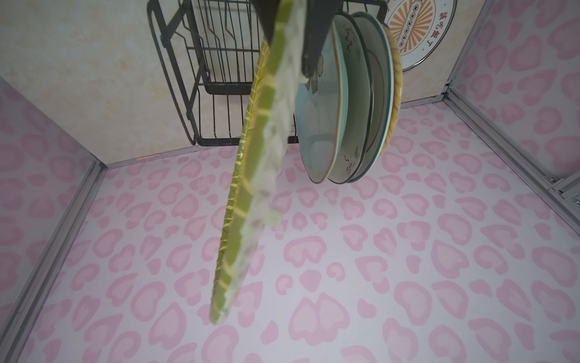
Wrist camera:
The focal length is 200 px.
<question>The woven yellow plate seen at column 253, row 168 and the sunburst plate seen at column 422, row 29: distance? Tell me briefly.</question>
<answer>Somewhere around 25.8 inches.</answer>
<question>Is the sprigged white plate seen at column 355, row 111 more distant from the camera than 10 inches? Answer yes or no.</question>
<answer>no</answer>
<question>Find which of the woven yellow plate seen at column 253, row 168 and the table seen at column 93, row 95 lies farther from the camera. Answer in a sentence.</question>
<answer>It's the table.</answer>
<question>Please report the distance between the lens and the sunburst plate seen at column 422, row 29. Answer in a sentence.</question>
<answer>It's about 20.1 inches away.</answer>
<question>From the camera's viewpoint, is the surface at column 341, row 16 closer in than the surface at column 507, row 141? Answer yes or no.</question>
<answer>yes</answer>
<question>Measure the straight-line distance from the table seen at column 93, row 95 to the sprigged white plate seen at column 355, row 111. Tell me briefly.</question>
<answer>Just about 24.7 inches.</answer>
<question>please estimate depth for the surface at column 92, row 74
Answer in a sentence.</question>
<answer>I'd estimate 17.8 inches.</answer>
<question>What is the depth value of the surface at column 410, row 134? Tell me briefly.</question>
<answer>25.5 inches.</answer>
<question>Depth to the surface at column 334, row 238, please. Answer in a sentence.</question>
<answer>It's about 19.3 inches away.</answer>
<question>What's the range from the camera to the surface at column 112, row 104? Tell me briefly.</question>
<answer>Around 19.9 inches.</answer>
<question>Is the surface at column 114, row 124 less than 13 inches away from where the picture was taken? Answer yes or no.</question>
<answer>no</answer>
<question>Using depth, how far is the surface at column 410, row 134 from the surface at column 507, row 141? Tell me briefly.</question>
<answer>Roughly 9.6 inches in a straight line.</answer>
